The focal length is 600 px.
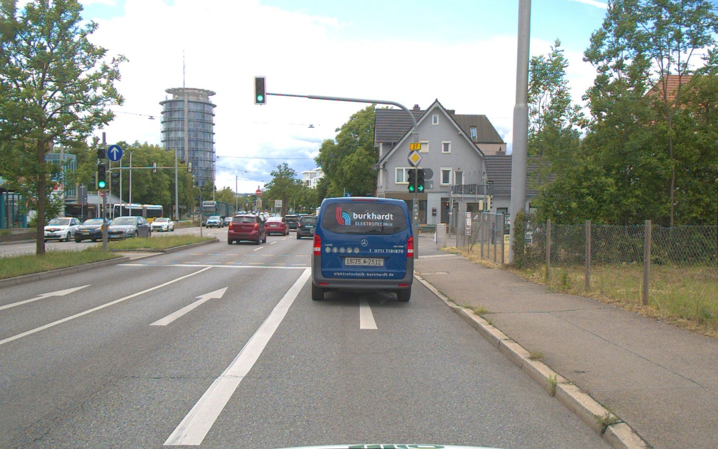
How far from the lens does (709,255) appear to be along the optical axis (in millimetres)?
15213

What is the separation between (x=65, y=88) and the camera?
17558mm

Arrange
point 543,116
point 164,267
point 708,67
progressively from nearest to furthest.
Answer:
point 708,67 → point 543,116 → point 164,267

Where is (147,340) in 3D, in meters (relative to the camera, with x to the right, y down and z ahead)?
(-2.66, 1.40, 7.40)

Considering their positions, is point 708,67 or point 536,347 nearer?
point 536,347

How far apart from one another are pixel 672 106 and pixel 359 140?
59.5 meters

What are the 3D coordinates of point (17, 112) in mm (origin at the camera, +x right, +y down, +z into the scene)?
(-8188, -2430, 14239)

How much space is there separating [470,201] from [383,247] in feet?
148

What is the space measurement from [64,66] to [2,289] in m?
6.01

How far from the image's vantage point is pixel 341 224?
10121 millimetres

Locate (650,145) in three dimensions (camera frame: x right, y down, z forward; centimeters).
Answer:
(736, -184, 1554)

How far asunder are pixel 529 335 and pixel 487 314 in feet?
5.37

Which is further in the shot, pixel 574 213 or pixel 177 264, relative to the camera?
pixel 177 264

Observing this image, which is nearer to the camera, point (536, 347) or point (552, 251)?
point (536, 347)

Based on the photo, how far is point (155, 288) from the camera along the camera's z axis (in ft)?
42.6

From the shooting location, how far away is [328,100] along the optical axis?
73.8 ft

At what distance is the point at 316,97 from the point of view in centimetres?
2236

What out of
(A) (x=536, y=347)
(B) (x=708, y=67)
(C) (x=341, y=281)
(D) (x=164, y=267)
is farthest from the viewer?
(D) (x=164, y=267)

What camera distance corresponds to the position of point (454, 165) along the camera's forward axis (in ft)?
191

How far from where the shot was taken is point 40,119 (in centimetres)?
1730

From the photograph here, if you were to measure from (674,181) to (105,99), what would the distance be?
1539 cm

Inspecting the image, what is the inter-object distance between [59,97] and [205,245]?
15.6 meters

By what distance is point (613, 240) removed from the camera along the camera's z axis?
15719 mm
